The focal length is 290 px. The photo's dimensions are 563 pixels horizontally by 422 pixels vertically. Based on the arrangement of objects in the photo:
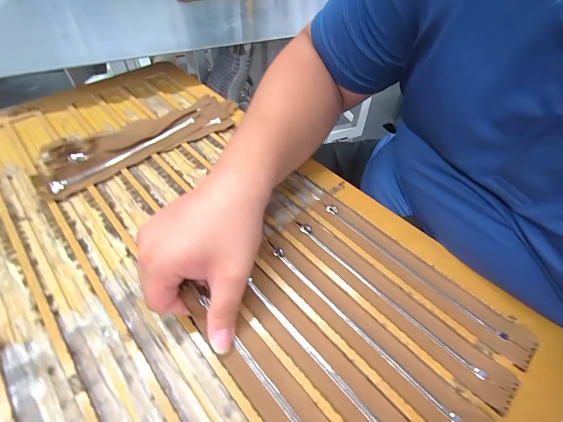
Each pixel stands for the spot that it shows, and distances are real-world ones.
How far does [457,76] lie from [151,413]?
1.085 ft

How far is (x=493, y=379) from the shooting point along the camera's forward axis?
218 millimetres

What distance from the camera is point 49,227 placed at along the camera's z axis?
0.31 metres

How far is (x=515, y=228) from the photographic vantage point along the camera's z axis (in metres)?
0.24

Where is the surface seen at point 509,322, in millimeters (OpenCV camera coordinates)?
(192, 94, 247)

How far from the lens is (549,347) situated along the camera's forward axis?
0.23 m

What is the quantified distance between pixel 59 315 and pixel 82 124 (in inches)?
12.31

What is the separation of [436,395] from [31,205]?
0.43 m

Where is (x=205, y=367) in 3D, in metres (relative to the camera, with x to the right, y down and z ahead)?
(-0.059, 0.120, 0.226)

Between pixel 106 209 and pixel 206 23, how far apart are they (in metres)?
0.40

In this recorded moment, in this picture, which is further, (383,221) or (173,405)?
(383,221)

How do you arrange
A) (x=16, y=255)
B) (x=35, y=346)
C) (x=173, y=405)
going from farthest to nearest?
(x=16, y=255), (x=35, y=346), (x=173, y=405)

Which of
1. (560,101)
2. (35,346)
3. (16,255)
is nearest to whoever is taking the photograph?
(560,101)

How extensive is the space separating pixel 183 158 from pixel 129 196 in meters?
0.09

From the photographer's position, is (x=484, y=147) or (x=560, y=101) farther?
(x=484, y=147)

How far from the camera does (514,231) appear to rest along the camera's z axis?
0.780ft

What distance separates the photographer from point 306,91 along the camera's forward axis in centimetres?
32.3

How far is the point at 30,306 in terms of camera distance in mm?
253

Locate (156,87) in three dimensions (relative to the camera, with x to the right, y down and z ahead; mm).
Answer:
(-208, -206, 490)

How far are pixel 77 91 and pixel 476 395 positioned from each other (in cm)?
61.7

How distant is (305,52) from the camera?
0.35 m

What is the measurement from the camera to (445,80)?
9.00 inches
